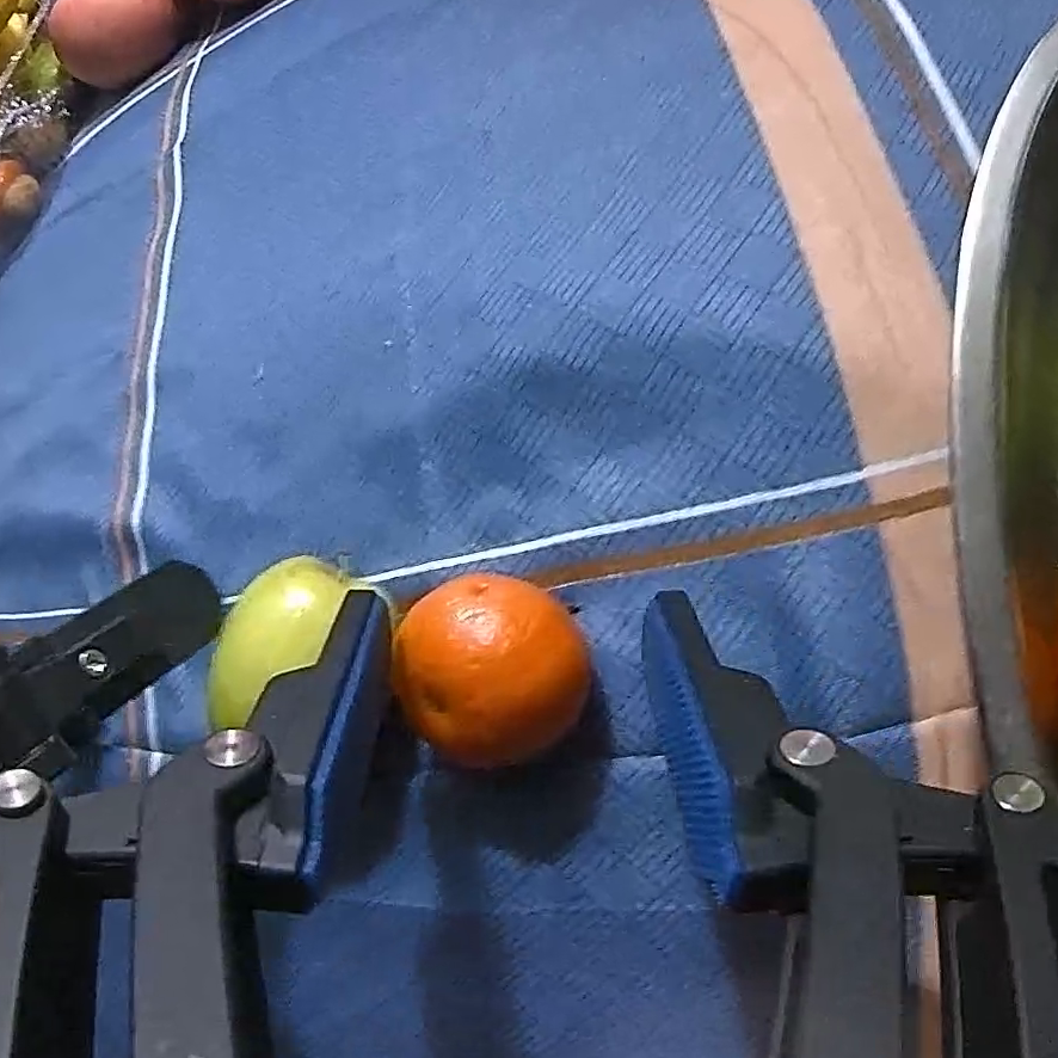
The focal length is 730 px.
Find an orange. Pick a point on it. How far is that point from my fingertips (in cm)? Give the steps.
Where the fingertips would meet: pixel (515, 625), depth ≈ 12.9 cm
Orange: pixel (490, 664), depth ≈ 11.5 cm
Ahead = object depth − fingertip depth = 11.5 − 12.9 = -1.4 cm
Right of the fingertips ≈ -0.4 cm
Down from the fingertips ≈ 0.3 cm
Straight-line distance = √(ahead² + right² + down²) = √((-1.4)² + (-0.4)² + 0.3²) = 1.5 cm
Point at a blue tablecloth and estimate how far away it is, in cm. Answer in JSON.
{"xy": [512, 198], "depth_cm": 17.2}
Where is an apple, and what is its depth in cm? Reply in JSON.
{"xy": [272, 628], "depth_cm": 13.1}
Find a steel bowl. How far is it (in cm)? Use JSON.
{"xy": [990, 270], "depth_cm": 9.4}
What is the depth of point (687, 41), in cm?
16.3
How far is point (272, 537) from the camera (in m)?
0.178
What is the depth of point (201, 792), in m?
0.066
